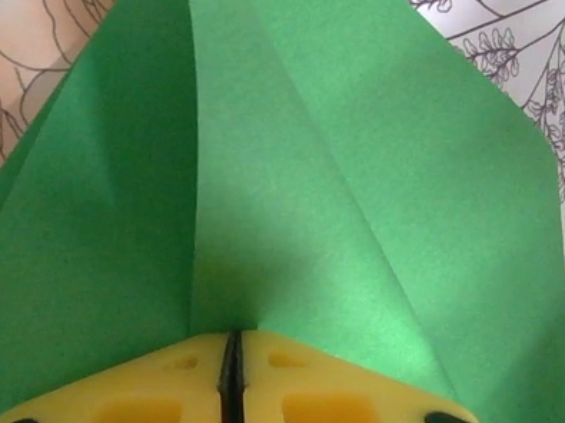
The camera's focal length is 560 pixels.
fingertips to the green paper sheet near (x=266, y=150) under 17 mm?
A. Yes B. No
B. No
